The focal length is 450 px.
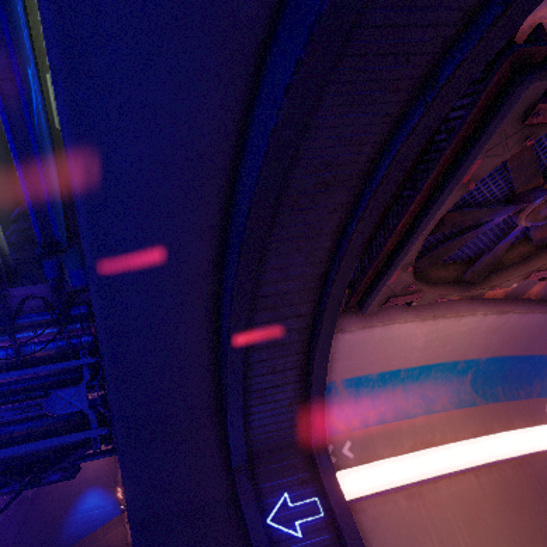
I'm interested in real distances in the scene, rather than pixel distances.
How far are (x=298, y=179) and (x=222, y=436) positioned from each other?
663cm

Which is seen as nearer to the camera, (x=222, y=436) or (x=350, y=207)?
(x=350, y=207)

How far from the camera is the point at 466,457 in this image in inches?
568

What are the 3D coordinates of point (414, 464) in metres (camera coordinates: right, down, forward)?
(3.96, 5.56, 13.39)

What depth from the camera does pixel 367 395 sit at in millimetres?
12571

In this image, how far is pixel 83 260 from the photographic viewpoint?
8057 mm

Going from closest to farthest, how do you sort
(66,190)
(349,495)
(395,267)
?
(395,267) → (349,495) → (66,190)

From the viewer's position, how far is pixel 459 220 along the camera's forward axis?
8937mm

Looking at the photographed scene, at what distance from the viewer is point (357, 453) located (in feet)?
40.0

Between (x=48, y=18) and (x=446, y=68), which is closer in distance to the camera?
(x=48, y=18)

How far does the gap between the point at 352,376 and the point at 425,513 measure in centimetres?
412

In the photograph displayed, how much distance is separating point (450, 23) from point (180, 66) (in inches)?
122

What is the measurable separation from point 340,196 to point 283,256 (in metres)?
1.51

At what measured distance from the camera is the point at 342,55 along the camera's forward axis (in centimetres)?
553

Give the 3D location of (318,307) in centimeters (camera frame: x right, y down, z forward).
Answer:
(92, 77, 997)

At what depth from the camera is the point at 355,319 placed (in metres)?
11.5

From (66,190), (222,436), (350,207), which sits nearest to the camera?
(350,207)

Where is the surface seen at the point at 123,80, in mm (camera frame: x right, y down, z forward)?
(-1826, -2301, 5359)

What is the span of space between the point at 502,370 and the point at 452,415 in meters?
2.67

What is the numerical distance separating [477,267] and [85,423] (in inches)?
420

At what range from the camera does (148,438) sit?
9973mm

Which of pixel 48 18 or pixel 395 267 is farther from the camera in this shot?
pixel 395 267

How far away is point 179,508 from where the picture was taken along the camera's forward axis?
9.97m
